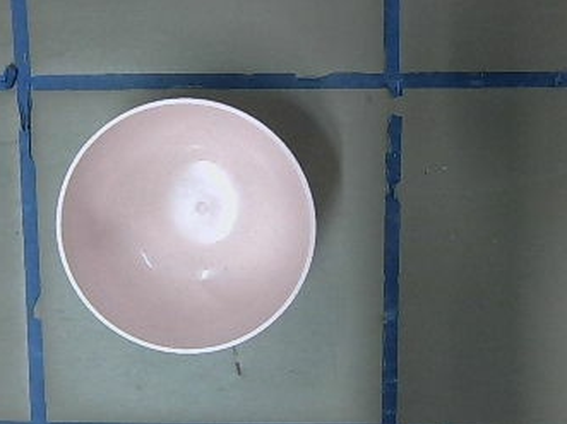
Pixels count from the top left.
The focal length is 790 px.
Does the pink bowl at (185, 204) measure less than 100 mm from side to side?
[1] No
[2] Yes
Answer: [1] No
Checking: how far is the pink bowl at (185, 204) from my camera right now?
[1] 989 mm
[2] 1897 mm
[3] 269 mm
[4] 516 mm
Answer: [4] 516 mm
